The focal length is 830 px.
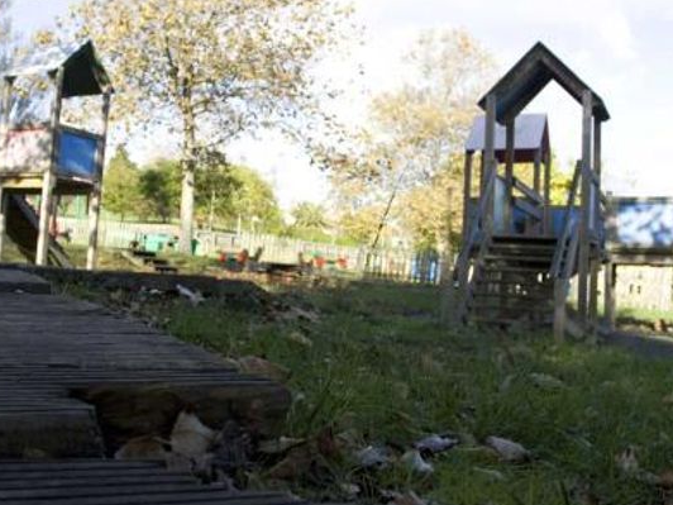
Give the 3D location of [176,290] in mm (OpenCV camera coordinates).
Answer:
(-1045, 247, 5379)

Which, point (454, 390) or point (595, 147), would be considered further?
point (595, 147)

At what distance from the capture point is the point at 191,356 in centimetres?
205

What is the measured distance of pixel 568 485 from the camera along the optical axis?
7.31 feet

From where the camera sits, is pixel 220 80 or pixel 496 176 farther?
pixel 220 80

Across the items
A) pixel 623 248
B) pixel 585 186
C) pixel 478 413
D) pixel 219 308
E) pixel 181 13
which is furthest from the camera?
pixel 181 13

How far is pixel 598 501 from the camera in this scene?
7.17 ft

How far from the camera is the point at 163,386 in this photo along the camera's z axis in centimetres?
168

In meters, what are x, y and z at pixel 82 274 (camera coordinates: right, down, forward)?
(-1.62, 0.14, 5.23)

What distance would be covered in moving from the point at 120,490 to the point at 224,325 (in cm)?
293

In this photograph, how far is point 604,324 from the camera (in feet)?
47.7

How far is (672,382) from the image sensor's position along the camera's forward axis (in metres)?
5.10

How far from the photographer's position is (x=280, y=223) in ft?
210

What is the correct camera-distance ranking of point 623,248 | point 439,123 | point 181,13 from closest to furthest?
point 623,248
point 181,13
point 439,123

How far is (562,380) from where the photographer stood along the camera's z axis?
14.9 ft

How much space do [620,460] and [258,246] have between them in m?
34.1

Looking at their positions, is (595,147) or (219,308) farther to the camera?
(595,147)

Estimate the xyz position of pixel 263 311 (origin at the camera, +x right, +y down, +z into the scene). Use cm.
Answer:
(-49, 40, 553)

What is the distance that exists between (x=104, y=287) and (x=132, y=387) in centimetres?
365

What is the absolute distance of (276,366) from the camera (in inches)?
112

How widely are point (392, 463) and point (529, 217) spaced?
1470cm

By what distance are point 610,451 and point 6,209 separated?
16295 mm

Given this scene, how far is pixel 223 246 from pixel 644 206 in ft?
80.8
